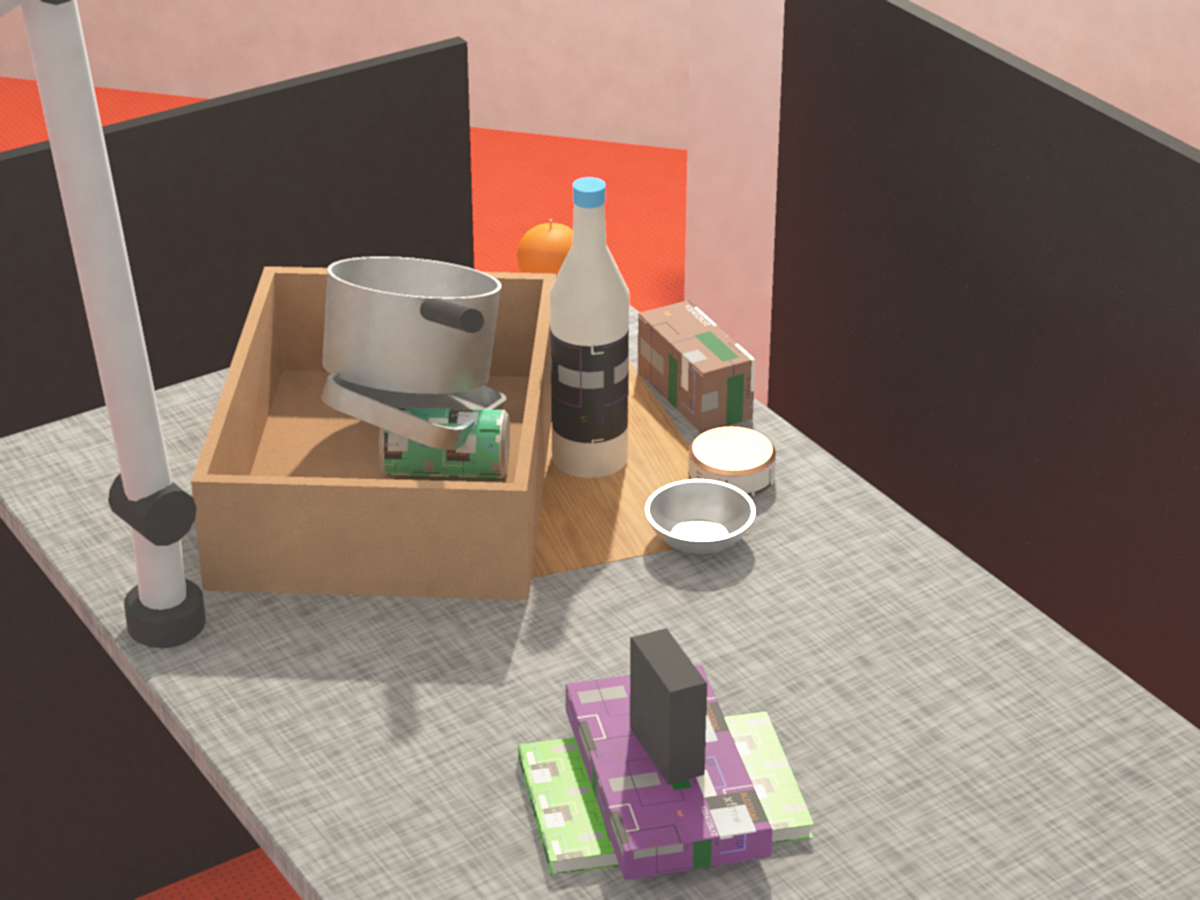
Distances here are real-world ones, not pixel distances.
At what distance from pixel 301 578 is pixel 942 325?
85.2cm

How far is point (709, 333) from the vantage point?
2521 mm

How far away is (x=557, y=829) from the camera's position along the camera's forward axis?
1970 mm

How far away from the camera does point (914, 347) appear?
2.796 m

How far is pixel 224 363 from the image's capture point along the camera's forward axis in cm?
290.1

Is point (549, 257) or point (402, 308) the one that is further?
point (549, 257)

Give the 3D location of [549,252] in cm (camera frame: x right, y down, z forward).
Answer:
(-5.5, -21.6, 269.7)

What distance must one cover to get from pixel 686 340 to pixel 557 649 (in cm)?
44.6

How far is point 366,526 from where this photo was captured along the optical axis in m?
2.218

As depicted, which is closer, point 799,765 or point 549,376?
point 799,765

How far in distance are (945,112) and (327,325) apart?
0.709m

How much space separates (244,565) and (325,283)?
0.397 metres

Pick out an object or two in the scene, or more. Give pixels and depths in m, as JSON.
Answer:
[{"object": "can", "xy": [733, 459], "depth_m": 2.387}]

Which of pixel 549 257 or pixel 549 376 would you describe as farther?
pixel 549 257

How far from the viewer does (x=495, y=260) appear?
15.360ft

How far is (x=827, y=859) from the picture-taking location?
196.2cm

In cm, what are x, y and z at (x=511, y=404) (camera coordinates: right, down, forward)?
(-9.1, -4.7, 253.3)

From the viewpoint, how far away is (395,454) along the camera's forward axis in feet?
7.818
